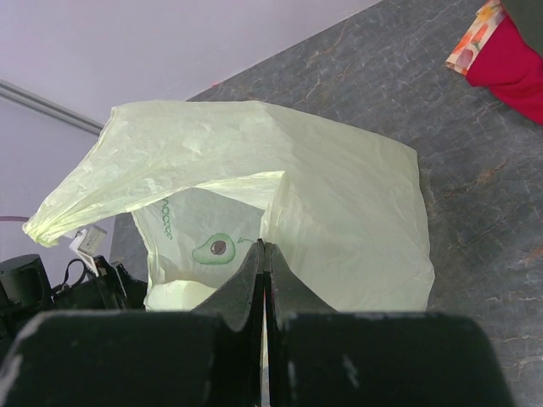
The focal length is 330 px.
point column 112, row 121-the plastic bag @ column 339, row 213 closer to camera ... the plastic bag @ column 339, row 213
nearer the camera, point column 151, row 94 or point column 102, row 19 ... point column 102, row 19
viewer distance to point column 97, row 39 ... 648 mm
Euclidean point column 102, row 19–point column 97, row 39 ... 57 mm
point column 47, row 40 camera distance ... 655 mm
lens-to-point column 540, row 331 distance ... 326 mm
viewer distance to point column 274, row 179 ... 186 mm
